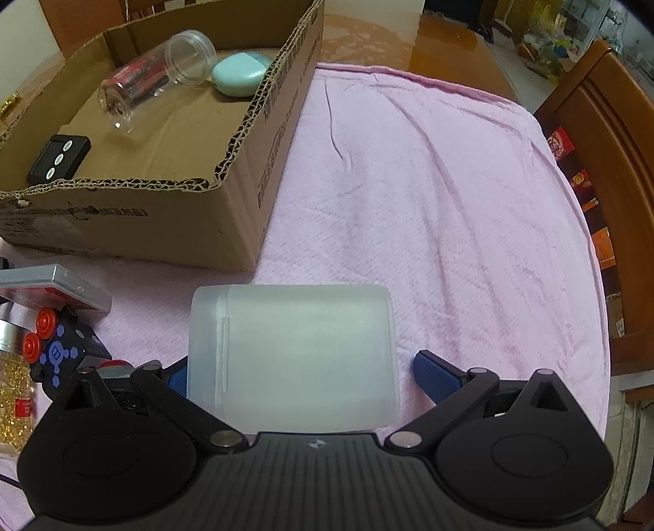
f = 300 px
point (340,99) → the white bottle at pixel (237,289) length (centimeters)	no white bottle in view
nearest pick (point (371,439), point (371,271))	point (371,439)
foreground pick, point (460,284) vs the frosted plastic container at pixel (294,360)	frosted plastic container at pixel (294,360)
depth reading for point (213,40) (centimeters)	22.6
